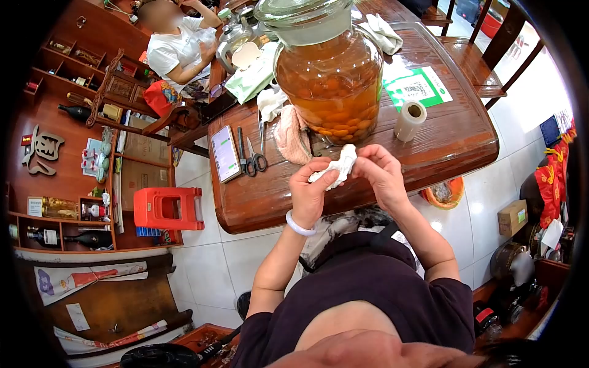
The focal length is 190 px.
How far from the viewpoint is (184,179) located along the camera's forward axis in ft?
4.979

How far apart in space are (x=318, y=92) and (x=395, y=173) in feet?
0.550

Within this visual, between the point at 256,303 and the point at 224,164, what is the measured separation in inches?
14.41

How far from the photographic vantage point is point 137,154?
117.2 centimetres

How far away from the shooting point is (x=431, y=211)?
0.876 m

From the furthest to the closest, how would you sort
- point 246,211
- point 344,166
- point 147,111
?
point 147,111 > point 246,211 > point 344,166

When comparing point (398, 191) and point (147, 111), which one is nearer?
point (398, 191)

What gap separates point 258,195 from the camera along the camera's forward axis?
0.473 metres

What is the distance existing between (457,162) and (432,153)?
7.6cm

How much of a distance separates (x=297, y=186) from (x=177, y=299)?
1843mm

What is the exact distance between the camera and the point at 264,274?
35.5 cm

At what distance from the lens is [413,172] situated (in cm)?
35.3

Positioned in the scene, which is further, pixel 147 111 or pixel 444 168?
pixel 147 111

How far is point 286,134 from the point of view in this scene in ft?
1.393

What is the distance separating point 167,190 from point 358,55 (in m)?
1.329

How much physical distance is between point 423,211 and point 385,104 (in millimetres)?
835

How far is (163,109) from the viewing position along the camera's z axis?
2.911ft

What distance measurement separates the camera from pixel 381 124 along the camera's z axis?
385mm

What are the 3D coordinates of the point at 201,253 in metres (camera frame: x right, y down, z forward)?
(-0.733, 0.559, 1.307)

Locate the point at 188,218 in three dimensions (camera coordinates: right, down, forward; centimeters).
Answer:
(-78.4, 26.1, 124.5)

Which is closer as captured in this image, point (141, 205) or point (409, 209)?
point (409, 209)

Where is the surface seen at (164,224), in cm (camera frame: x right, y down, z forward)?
(-89.4, 28.7, 106.8)

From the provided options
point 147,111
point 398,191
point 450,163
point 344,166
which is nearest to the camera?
point 398,191
